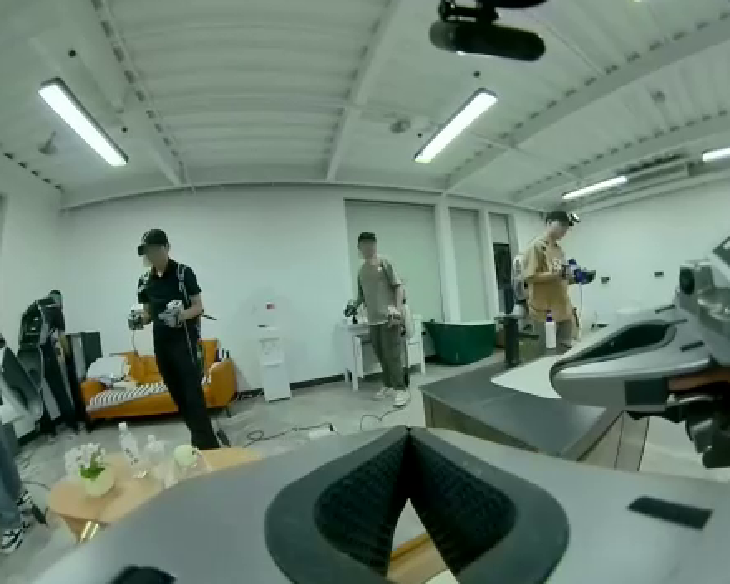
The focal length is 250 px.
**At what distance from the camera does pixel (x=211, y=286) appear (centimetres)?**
283.8 centimetres

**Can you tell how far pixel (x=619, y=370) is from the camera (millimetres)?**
95 millimetres

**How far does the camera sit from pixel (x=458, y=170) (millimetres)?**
3307 millimetres

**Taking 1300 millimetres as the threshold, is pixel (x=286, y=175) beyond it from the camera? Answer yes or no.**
yes

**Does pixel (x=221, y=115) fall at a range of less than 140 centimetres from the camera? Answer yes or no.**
no

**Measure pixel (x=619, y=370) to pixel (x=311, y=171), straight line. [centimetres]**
349.8 centimetres

